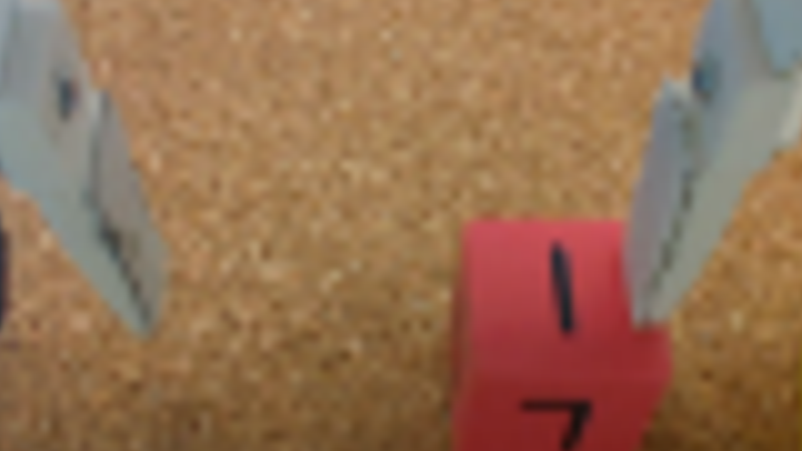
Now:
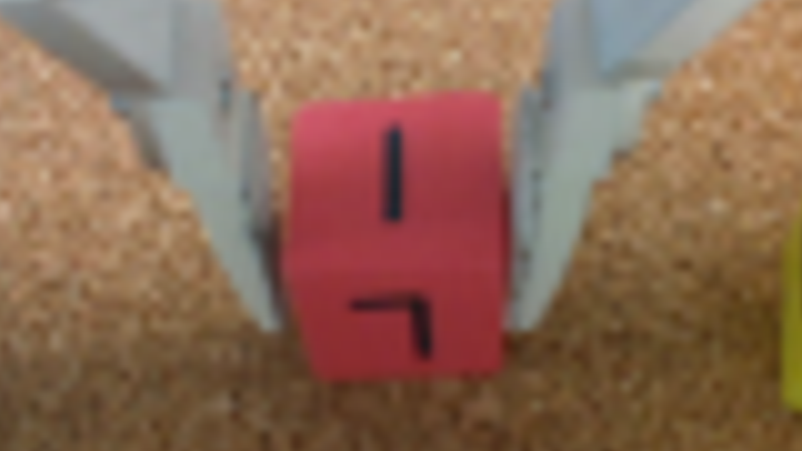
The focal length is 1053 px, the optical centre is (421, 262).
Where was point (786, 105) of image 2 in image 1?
[789, 226]
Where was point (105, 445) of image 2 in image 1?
out of view
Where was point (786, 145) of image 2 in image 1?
[792, 265]
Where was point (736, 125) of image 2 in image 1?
[746, 245]
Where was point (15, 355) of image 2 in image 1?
out of view
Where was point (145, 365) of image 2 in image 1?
out of view
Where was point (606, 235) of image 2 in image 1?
hidden
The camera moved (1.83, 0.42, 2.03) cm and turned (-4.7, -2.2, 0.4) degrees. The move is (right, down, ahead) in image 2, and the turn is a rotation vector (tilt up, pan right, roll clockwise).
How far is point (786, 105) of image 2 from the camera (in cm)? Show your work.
Match in image 1: (789, 226)
Lens distortion: small
Corrected for the turn = (789, 226) rotated by (4.7, 2.2, -0.4) degrees = (837, 135)
Shift in x = 837 − 786 = 51 px
Pixels from centre = 837 − 421 = 416 px
Depth = (focal length × move right − pixels from centre × move ahead) / shift = (1053 × 1.83 − 416 × 2.03) / 51 = (1926.99 − 844.48) / 51 = 1082.51 / 51 = 21.2 cm
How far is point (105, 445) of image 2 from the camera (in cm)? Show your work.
Match in image 1: out of view, so can't triangulate
Depth by eye ≈ 17.9 cm
